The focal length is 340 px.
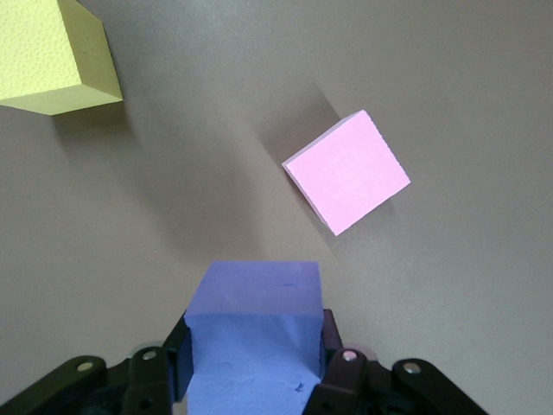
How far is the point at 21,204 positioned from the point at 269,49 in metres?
0.241

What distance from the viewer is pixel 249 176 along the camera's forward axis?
0.919 ft

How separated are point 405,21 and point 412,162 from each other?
4.43 inches

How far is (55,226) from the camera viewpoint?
0.280 metres

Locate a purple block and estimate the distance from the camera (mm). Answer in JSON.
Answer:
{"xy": [252, 333], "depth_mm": 135}

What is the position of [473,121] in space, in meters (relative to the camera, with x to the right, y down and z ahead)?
(0.164, -0.076, 0.280)

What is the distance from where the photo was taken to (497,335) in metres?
0.310

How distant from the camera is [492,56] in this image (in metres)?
0.272

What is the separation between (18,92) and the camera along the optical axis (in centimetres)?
20.6

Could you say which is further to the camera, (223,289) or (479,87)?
(479,87)

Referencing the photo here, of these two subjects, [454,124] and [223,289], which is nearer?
[223,289]

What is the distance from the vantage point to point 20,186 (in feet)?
0.899

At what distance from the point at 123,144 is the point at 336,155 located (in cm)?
17.4

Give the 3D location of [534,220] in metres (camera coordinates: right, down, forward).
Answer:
(0.227, 0.009, 0.295)

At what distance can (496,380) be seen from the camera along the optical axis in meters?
0.317

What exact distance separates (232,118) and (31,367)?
0.932 ft

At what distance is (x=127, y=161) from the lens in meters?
0.275

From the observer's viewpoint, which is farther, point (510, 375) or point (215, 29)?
point (510, 375)
